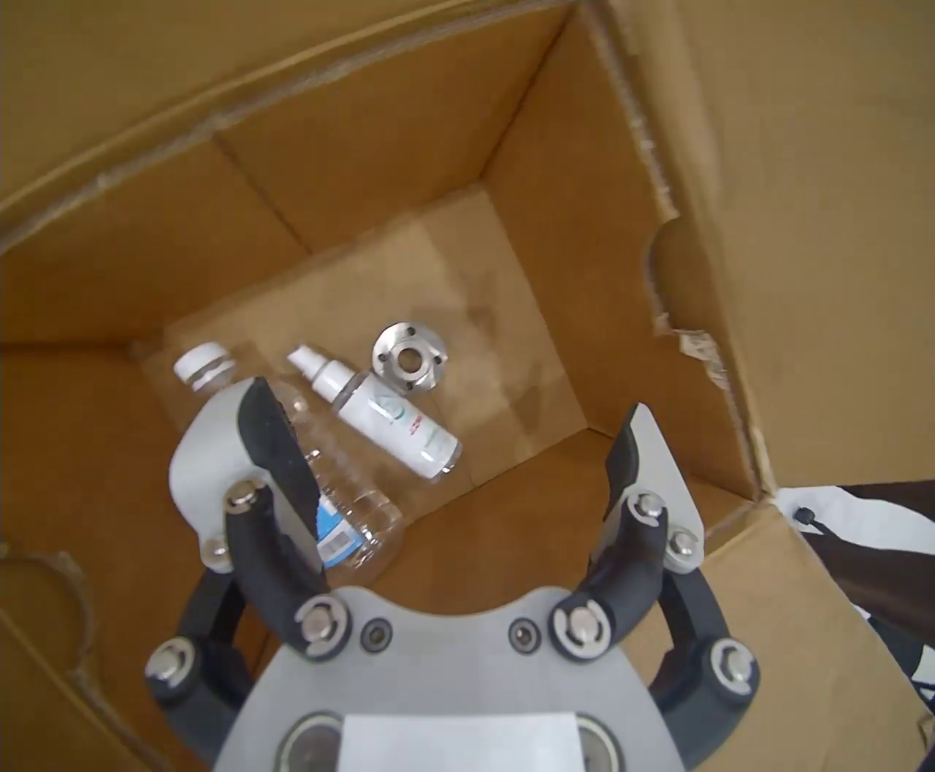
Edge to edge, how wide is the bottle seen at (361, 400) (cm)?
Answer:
About 3.6 cm.
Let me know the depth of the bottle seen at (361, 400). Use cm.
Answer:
It's roughly 23.7 cm from the lens.
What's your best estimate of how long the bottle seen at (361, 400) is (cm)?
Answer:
That's around 13.7 cm.
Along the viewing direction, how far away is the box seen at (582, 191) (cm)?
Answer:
The box seen at (582, 191) sits about 17.9 cm away.
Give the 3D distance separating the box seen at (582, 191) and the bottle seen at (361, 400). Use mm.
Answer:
Roughly 181 mm.
